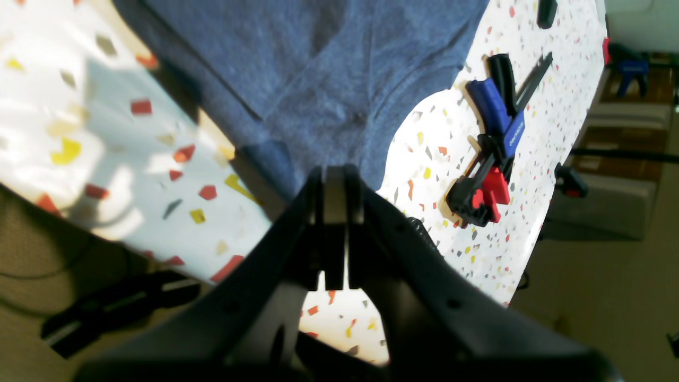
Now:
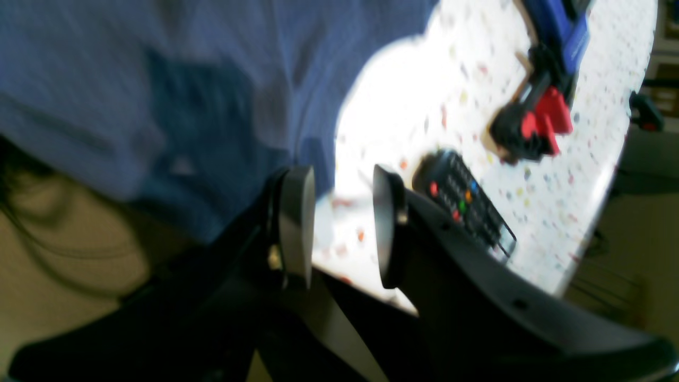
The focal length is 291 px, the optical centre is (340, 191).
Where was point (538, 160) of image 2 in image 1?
[483, 225]
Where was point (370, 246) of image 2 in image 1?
[342, 305]
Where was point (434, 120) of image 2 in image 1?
[402, 191]
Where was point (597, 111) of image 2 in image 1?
[527, 181]
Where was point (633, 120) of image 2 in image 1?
[557, 186]
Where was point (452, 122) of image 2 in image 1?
[417, 193]
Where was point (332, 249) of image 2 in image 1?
[309, 310]
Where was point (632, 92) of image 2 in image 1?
[558, 164]
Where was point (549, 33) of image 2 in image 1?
[493, 126]
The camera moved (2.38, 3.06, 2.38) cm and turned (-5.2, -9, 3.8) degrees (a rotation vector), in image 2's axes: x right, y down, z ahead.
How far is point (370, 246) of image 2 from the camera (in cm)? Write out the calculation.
Same point in image 1: (342, 305)
Lens distortion: small
With the camera's turn undone = (342, 305) rotated by (5.2, 9, -3.8) degrees = (394, 275)
Parallax in y = 275 - 246 = 29 px
Pixels from centre = 275 - 191 = 84 px
Depth = (focal length * move down - pixels from centre * move ahead) / parallax = (291 * 3.06 - 84 * 2.38) / 29 = (890.46 - 199.92) / 29 = 690.54 / 29 = 23.8 cm
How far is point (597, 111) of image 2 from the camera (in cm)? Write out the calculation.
Same point in image 1: (527, 181)
Lens distortion: small
With the camera's turn undone = (527, 181) rotated by (5.2, 9, -3.8) degrees = (600, 136)
Parallax in y = 136 - 111 = 25 px
Pixels from centre = 136 - 191 = -55 px
Depth = (focal length * move down - pixels from centre * move ahead) / parallax = (291 * 3.06 - (-55) * 2.38) / 25 = (890.46 - (-130.9)) / 25 = 1021.36 / 25 = 40.9 cm
